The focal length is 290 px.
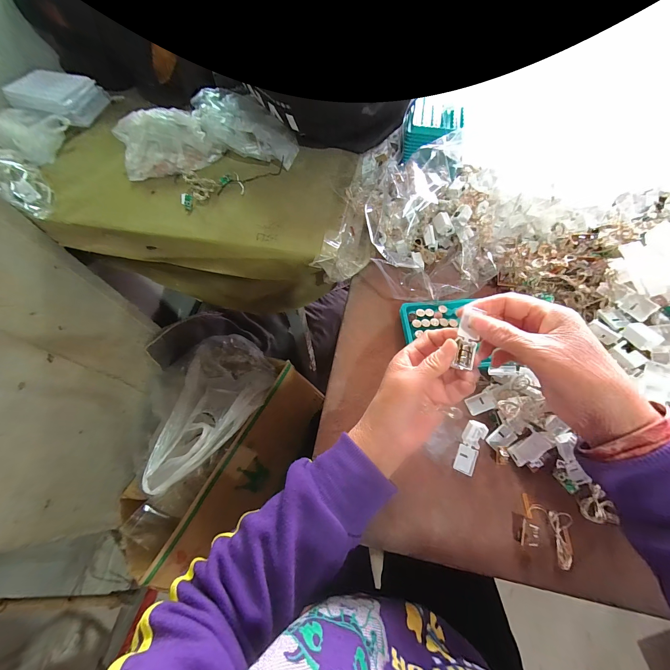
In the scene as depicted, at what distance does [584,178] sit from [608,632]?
1.130m

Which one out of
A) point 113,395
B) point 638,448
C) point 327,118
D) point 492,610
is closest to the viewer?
point 638,448

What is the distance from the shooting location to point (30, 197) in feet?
1.565

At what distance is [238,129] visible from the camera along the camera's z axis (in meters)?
0.465

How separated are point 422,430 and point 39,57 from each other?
1.182 meters

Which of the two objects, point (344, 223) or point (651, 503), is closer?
point (651, 503)

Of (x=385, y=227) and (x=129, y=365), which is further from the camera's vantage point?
(x=129, y=365)

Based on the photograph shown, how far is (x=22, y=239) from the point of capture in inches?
19.10

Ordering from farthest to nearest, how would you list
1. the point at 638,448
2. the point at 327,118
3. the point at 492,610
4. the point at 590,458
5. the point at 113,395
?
the point at 113,395
the point at 327,118
the point at 492,610
the point at 590,458
the point at 638,448

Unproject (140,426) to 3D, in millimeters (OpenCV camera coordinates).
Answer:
(-463, 219, 696)

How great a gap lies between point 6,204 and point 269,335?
1.779 feet

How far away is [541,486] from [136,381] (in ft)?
2.557

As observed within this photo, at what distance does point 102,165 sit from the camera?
536mm

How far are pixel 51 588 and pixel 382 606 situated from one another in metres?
1.026

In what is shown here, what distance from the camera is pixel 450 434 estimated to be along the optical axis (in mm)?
327

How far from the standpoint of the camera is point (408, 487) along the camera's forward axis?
302 mm

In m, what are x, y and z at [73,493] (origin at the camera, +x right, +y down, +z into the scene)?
(-0.501, 0.303, 0.560)

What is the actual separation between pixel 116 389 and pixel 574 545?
797 mm

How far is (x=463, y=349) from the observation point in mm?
258

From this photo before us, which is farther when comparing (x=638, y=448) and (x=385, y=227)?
(x=385, y=227)

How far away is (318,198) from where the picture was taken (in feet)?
1.493

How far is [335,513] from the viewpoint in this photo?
0.795 feet

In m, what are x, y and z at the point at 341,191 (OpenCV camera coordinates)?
(0.010, -0.222, 0.451)
